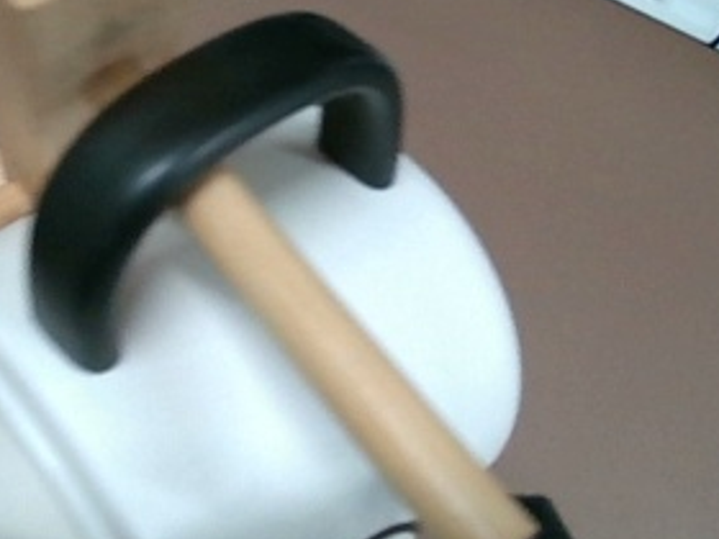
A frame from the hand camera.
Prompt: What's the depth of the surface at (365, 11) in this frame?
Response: The distance between the lens and the surface at (365, 11) is 492 millimeters.

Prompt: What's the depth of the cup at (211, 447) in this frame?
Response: The distance between the lens and the cup at (211, 447) is 138 millimeters.

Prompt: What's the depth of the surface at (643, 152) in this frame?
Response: The distance between the lens and the surface at (643, 152) is 516 millimeters.

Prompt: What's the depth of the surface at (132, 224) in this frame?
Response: The distance between the lens and the surface at (132, 224) is 115 millimeters.

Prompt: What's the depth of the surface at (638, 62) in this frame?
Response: The distance between the lens and the surface at (638, 62) is 526 millimeters.

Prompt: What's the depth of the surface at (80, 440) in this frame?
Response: The distance between the lens and the surface at (80, 440) is 131 millimeters.

